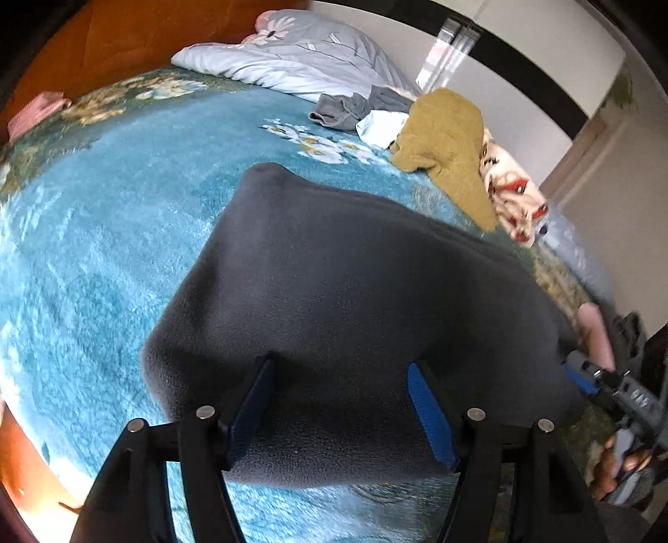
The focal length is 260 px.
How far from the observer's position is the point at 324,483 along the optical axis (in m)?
0.096

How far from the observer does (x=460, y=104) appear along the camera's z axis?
42.8cm

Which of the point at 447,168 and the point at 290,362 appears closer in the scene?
the point at 290,362

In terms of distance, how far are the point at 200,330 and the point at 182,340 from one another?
0.011 m

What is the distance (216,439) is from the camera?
0.201 ft

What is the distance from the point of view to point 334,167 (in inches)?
12.64

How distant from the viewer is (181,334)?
11.2cm

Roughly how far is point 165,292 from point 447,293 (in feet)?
0.638

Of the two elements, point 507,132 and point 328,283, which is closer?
point 328,283

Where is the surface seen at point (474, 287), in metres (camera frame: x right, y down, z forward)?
(0.108, -0.005, 0.182)

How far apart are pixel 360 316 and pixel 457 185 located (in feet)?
1.247

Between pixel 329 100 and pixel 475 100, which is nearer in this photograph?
pixel 329 100

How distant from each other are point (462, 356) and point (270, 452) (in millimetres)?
125

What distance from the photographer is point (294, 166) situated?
290mm

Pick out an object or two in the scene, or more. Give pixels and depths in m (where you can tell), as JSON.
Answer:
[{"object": "blanket", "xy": [105, 251]}, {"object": "dark fleece", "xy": [354, 292], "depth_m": 0.152}, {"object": "yellow sweater", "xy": [446, 138], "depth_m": 0.399}]

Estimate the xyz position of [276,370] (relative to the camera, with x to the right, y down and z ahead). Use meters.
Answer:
(-0.030, 0.037, 0.118)

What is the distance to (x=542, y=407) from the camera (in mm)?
140

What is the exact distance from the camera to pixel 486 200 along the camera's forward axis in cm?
39.4
